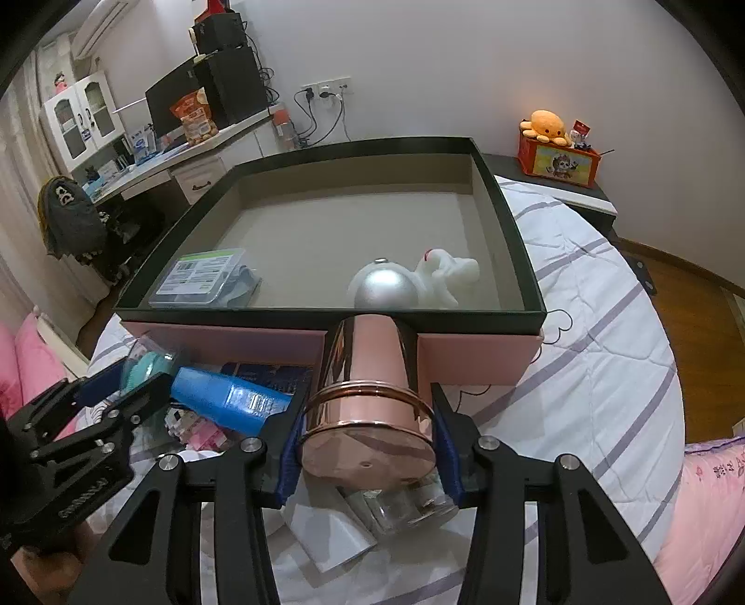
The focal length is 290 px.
If you slide a card upward over the picture from the bottom, which of the rose-gold cylinder at <368, 423> or the white toy at <443, 278> disappears sooner?
Answer:
the rose-gold cylinder
If objects are stored in an array ordered by image column, with index 0 at the left, which gets index 0: the white toy at <443, 278> or the blue bottle at <236, 404>?
Answer:
the blue bottle
To move the view from the blue bottle at <236, 404> over to the white toy at <443, 278>, should the frame pan right or left?
Answer:
right
Scanning this image left to right, as in English, would you reach the striped cloth at <601, 395> after or before the centre?
Answer:
after
Which side should I shove the striped cloth at <601, 395> from, left or right, so it slides out of the frame across the closer side edge?
Answer:
left
